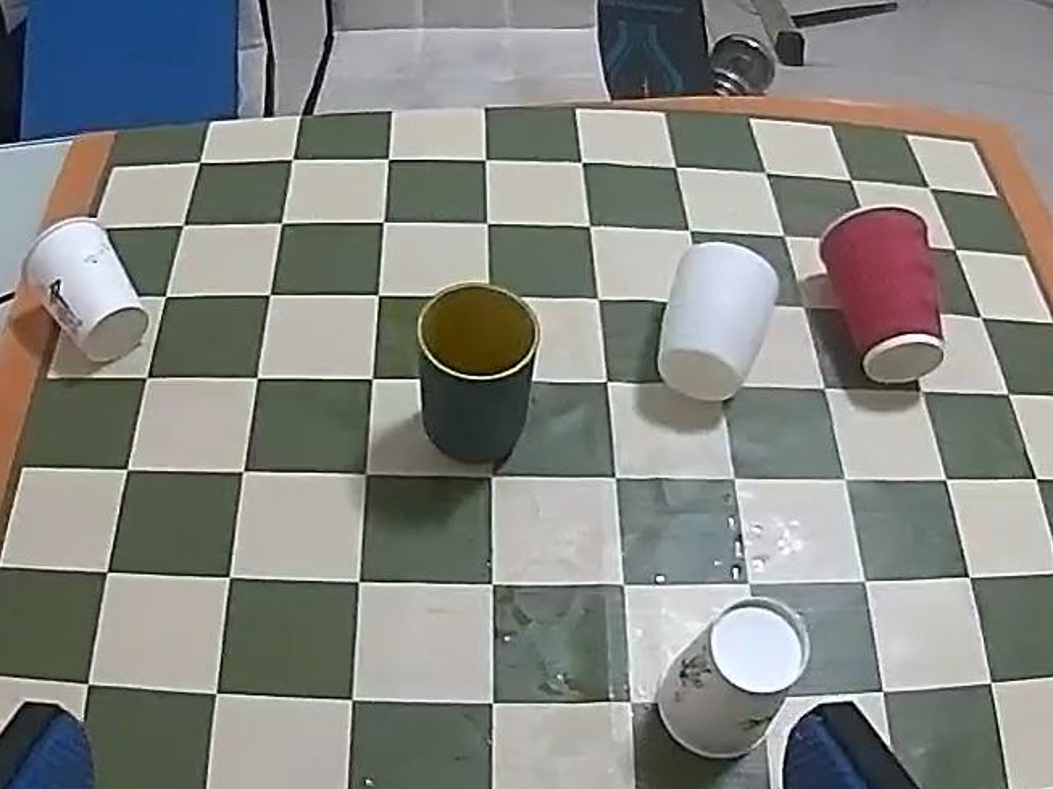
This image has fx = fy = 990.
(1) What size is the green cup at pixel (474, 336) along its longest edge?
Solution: 112mm.
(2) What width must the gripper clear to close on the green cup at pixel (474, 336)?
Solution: 64mm.
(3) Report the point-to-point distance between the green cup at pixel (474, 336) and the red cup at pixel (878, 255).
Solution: 305mm.
